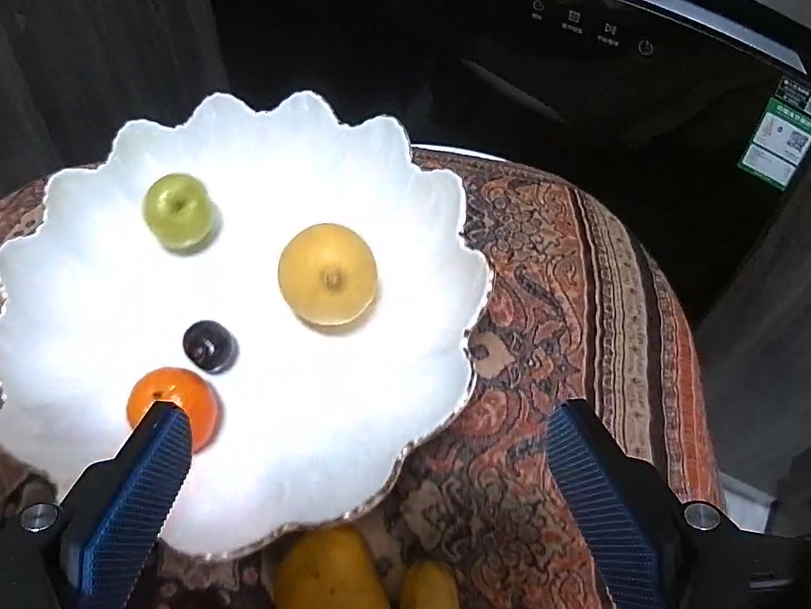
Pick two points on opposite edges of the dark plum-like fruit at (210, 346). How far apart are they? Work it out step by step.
Physical size ≈ 3.0 cm
Opposite edges: (192, 324), (227, 368)
Size in pixels = √((227 - 192)² + (368 - 324)²) = 56 px
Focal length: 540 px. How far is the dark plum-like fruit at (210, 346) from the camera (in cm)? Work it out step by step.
Distance from the camera = focal length × physical size / size in pixels = 540 × 3.0 / 56 = 28.9 cm
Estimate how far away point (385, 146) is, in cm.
32.0
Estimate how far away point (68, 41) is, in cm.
44.1
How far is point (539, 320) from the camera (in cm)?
30.8
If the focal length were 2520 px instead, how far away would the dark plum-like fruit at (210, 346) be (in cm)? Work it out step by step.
Distance from the camera = focal length × physical size / size in pixels = 2520 × 3.0 / 56 = 135.0 cm
